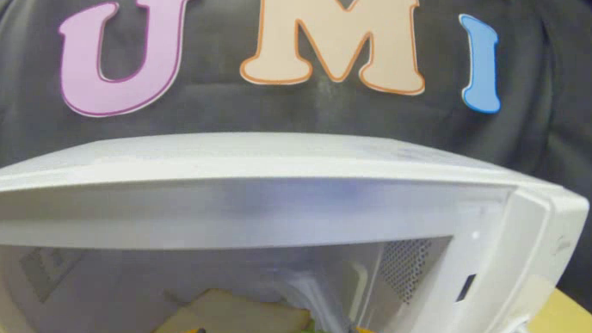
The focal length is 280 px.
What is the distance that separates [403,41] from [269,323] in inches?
22.85

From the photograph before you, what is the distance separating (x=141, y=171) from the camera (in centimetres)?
8.5

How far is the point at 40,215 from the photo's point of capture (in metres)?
0.075

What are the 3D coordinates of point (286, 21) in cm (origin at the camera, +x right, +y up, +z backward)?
(-0.9, 29.4, -42.6)

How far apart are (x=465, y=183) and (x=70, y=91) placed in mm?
584

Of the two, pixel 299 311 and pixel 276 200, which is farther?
pixel 299 311

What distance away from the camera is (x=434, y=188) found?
0.112 m

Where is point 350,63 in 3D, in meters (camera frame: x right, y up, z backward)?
(0.101, 0.218, -0.471)

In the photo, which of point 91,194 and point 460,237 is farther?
point 460,237

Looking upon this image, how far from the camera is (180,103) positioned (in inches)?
16.93

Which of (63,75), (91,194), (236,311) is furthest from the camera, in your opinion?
(63,75)

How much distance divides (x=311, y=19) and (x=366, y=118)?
0.764ft

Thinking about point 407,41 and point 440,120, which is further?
point 440,120

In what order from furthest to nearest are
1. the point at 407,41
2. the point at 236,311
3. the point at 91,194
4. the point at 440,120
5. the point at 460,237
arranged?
the point at 440,120
the point at 407,41
the point at 236,311
the point at 460,237
the point at 91,194

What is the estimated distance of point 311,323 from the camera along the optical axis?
205mm

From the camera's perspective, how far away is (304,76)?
46.0 centimetres

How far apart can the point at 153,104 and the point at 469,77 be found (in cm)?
67.3

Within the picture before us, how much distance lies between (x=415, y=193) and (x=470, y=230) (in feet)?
0.172

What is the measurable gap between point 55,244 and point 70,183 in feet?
0.112

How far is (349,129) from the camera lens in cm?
50.6

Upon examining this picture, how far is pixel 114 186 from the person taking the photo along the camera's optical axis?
0.081 m

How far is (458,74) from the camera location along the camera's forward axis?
533 mm

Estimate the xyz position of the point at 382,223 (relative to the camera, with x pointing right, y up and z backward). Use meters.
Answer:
(0.036, -0.025, -0.109)
